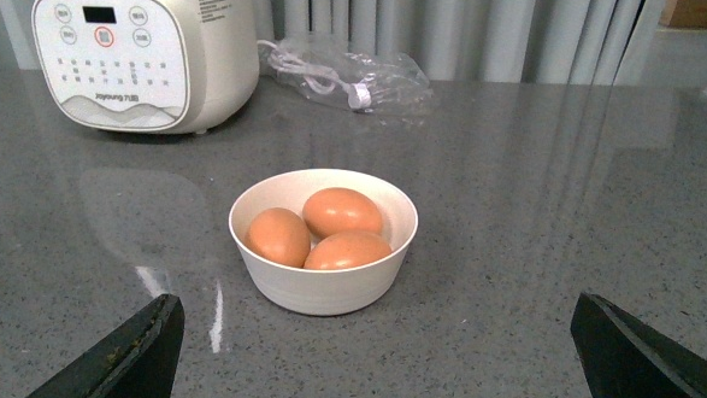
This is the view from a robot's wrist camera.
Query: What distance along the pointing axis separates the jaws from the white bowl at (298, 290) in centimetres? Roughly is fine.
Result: 13 centimetres
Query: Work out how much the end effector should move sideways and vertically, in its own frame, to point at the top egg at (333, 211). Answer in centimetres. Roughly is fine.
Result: Left by 1 centimetre; down by 10 centimetres
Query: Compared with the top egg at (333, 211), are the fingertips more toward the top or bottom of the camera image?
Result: Bottom
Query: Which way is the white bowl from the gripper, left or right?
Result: Left
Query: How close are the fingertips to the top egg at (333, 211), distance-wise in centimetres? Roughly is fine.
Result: 22 centimetres
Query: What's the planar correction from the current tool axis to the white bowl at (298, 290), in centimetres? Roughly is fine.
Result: Left by 3 centimetres; down by 11 centimetres
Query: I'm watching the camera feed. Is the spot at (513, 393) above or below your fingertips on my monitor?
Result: Below
